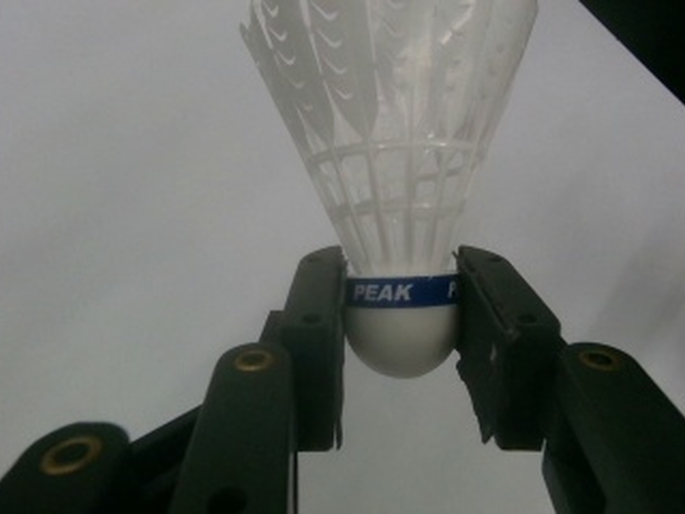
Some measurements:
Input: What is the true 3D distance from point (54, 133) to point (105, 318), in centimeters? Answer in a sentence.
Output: The vector from point (54, 133) to point (105, 318) has a length of 10.1 centimeters.
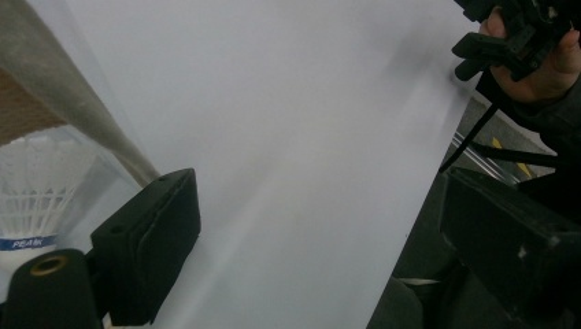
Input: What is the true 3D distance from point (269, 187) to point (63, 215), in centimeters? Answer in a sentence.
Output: The vector from point (269, 187) to point (63, 215) has a length of 14.8 centimeters.
